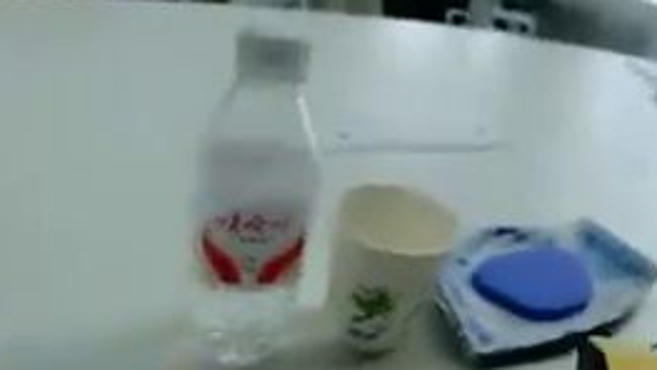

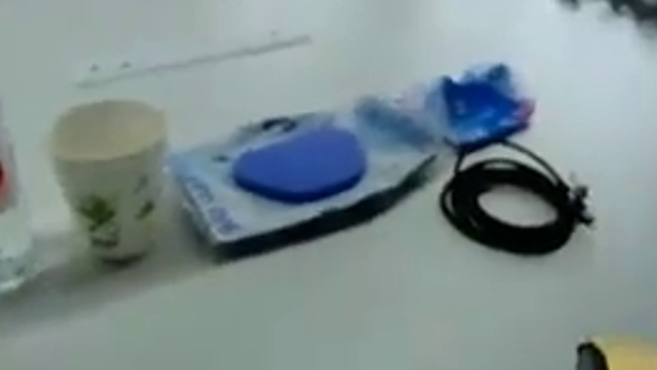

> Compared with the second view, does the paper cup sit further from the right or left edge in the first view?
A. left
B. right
A
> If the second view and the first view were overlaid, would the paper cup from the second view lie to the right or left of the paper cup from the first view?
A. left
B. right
A
